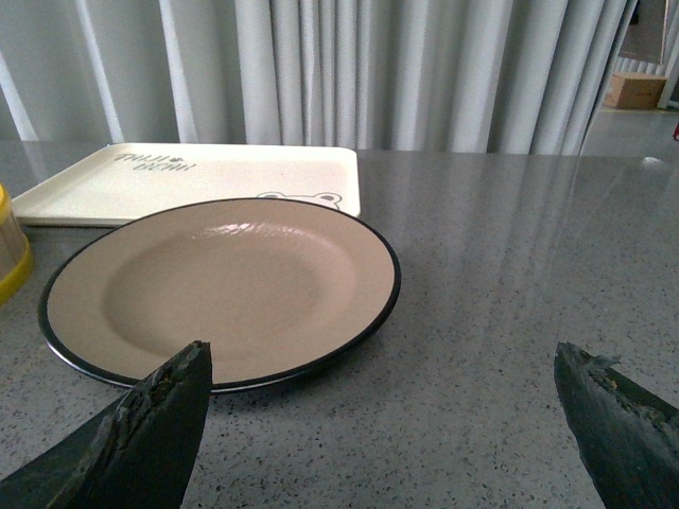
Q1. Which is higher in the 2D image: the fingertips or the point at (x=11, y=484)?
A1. In the 2D image, the fingertips appear higher than the point at (x=11, y=484).

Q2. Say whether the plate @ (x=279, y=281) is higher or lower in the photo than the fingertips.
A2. The plate @ (x=279, y=281) is higher in the photo.

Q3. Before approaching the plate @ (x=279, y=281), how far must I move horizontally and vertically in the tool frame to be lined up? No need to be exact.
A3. Move the gripper 6 centimeters to the left and 11 centimeters down.

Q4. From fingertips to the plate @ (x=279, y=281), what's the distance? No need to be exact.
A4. Distance from the fingertips to the plate @ (x=279, y=281): 23 centimeters.

